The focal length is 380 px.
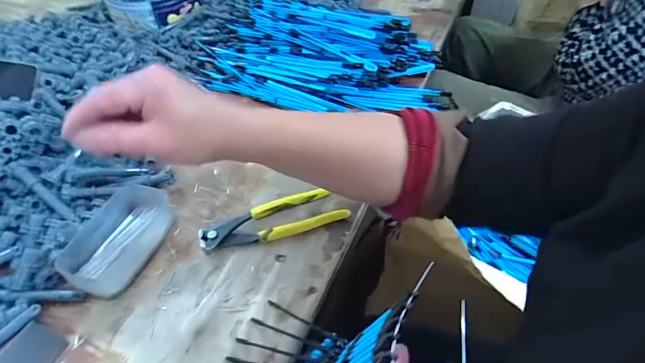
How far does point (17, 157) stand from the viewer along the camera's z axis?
1.423ft

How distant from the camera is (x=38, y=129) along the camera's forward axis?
1.484 ft

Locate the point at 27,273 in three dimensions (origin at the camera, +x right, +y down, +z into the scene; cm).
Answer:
(-28.4, 8.8, 36.6)

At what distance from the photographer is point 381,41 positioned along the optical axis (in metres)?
0.587

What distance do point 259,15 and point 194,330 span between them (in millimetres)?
530

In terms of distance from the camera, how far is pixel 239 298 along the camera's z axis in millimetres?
374

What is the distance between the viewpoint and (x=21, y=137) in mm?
446

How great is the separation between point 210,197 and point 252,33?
338mm

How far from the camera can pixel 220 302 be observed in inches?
14.64

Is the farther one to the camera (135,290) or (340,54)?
(340,54)

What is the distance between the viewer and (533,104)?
0.819 meters

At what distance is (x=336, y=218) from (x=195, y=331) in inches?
7.24

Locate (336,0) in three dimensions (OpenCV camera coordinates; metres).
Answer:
(0.032, -0.416, 0.874)

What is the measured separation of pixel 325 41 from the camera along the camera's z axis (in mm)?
614

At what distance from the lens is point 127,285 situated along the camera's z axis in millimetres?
380

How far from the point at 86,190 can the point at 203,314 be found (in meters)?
0.216

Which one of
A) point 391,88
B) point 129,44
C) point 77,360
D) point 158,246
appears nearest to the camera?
point 77,360

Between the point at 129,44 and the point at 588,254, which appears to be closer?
the point at 588,254

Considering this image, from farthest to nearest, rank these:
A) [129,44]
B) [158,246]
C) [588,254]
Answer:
[129,44], [158,246], [588,254]

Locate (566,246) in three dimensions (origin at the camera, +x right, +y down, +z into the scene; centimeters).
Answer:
(14.6, 3.9, 22.8)

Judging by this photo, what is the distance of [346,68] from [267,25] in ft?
0.578

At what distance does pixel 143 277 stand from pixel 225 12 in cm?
61.9

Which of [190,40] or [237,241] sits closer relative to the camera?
[237,241]
